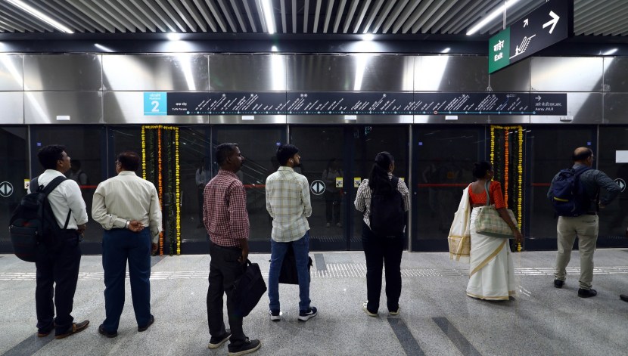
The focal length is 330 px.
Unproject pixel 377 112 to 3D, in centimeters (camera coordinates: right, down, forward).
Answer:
(110, -113, 570)

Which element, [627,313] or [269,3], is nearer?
[627,313]

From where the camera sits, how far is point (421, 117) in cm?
574

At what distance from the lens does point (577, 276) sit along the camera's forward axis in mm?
4516

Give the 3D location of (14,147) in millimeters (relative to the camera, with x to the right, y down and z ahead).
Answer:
(-5212, -540, 5715)

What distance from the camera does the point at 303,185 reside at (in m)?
3.16

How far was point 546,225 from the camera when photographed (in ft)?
23.2

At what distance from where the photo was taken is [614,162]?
610 centimetres

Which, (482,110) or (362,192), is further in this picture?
(482,110)

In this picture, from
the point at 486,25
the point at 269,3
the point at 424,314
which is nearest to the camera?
the point at 424,314

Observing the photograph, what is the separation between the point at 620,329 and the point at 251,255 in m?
4.76

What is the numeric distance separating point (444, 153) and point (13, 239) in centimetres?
587

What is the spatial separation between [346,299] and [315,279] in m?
0.77

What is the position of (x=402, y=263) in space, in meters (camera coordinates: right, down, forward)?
(1.39, 1.34, 5.16)

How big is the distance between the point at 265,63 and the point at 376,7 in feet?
6.63

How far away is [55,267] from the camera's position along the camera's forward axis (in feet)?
9.46

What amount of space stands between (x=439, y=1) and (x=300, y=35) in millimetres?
2220

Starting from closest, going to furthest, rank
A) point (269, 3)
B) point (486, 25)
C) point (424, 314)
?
point (424, 314) → point (269, 3) → point (486, 25)

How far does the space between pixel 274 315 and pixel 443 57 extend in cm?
507

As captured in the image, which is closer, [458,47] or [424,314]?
[424,314]

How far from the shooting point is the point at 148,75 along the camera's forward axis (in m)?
5.61

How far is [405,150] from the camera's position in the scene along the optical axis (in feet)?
19.3

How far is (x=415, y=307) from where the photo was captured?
11.6 feet
